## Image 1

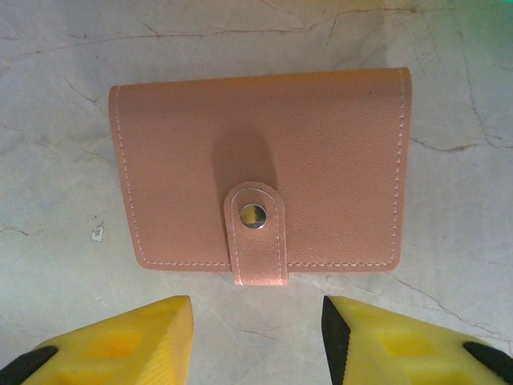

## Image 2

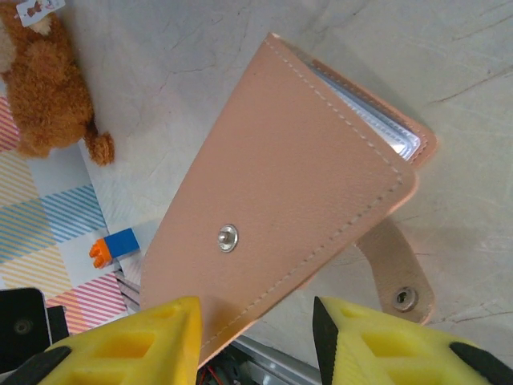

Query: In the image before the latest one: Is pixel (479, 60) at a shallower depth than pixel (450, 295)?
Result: Yes
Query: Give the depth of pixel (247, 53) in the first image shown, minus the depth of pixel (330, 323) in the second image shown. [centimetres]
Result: 4.8
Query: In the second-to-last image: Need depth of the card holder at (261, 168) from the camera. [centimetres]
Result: 11.0
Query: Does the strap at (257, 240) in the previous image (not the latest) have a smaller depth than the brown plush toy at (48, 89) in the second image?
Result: Yes
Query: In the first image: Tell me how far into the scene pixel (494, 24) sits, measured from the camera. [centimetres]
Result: 11.0
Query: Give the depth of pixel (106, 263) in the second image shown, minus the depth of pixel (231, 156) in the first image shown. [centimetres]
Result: 31.4
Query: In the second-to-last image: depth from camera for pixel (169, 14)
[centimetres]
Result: 12.2
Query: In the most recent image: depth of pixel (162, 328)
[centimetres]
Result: 7.0
